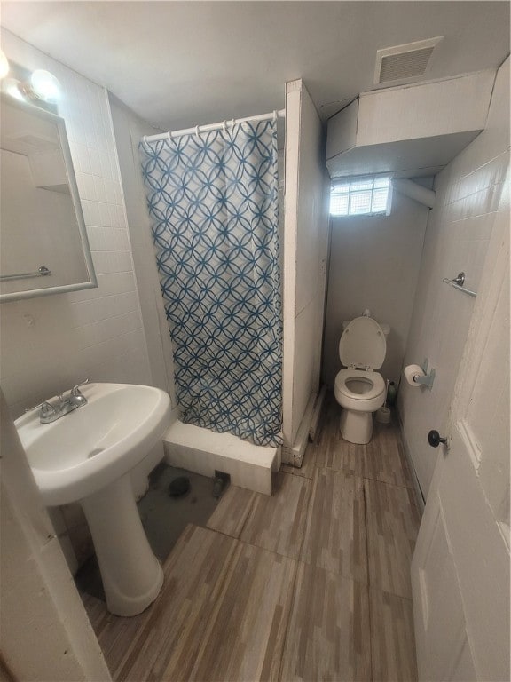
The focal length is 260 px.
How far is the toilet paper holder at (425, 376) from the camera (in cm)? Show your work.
Opposite edges: (432, 368), (419, 387)
Actual size ~ 14.4 cm
Size in the image = sqrt((432 - 419)**2 + (387 - 368)**2) = 23 px
Distance = focal length * actual size / size in the image = 260 * 14.4 / 23 = 162.8 cm
